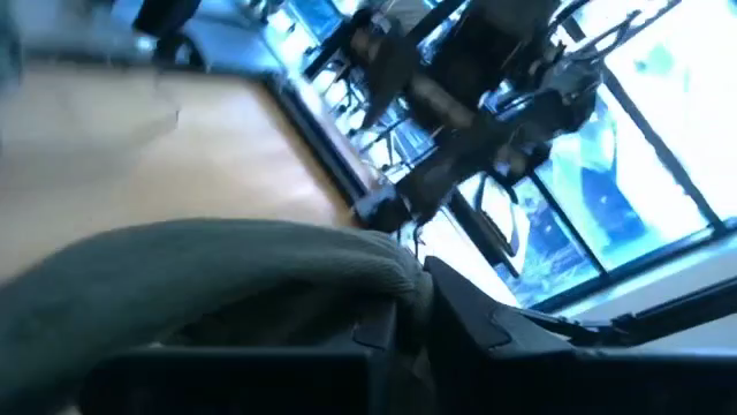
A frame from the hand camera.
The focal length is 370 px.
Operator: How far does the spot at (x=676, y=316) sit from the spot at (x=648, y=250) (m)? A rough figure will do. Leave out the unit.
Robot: 3.15
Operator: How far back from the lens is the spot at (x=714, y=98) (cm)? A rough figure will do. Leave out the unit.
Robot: 263
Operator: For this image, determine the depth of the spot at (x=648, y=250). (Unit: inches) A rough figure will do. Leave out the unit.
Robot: 122
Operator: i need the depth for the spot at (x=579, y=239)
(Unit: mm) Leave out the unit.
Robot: 3252
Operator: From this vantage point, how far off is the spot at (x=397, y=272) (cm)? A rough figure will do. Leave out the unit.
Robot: 9
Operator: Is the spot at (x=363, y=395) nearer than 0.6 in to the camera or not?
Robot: No
